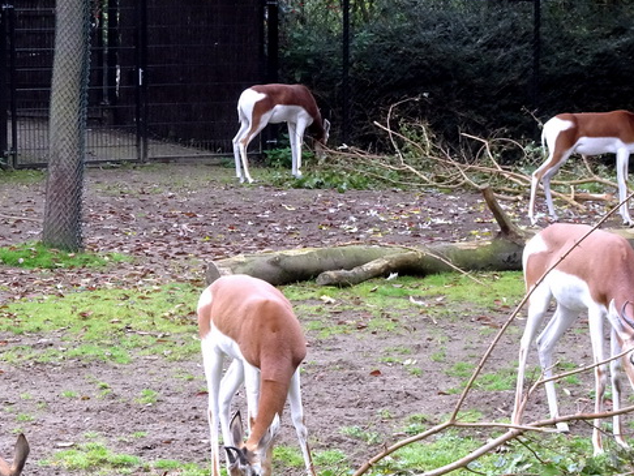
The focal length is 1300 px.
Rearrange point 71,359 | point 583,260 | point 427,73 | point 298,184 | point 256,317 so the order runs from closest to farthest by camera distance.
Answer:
point 256,317 < point 583,260 < point 71,359 < point 298,184 < point 427,73

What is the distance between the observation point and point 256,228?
14123mm

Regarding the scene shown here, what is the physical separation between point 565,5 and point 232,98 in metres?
6.15

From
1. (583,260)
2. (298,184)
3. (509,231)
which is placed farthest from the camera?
(298,184)

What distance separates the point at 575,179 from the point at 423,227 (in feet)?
10.3

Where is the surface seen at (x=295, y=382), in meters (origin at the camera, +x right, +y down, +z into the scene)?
(-0.10, 0.69, 6.19)

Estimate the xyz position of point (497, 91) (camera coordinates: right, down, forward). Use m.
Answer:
(2.96, -2.40, 21.92)

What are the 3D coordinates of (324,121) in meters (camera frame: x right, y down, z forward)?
(0.10, -1.70, 19.28)

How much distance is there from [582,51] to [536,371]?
14395 mm

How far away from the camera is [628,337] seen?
693 cm

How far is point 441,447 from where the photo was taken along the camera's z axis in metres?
7.10

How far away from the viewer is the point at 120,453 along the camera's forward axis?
6770 mm

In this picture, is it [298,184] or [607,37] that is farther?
[607,37]

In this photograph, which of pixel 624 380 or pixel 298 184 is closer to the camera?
pixel 624 380

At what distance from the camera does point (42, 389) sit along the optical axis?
316 inches

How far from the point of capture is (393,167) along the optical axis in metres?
15.9

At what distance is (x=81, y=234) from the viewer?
492 inches

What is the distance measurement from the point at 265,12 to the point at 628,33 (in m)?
6.27

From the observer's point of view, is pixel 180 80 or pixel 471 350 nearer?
pixel 471 350

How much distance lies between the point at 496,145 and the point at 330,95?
109 inches

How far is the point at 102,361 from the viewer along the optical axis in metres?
8.80

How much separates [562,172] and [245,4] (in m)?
5.90

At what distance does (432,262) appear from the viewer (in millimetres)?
12101
